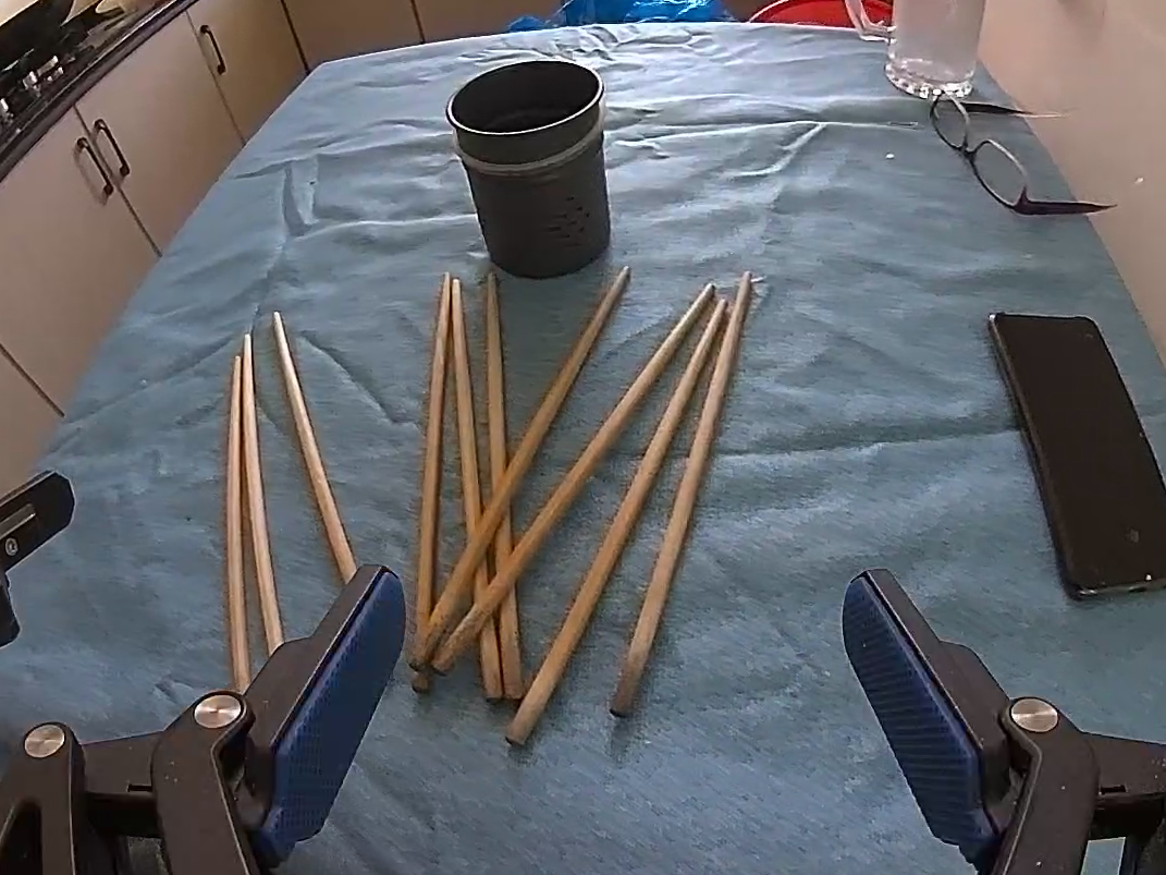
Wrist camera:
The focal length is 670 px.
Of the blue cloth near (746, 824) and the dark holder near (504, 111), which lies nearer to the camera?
The blue cloth
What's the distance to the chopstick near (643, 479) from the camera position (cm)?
28.2 cm
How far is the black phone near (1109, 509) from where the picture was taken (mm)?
243 mm
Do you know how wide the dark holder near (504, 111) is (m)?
0.071 m
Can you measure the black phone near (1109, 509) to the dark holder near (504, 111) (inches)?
14.6 in
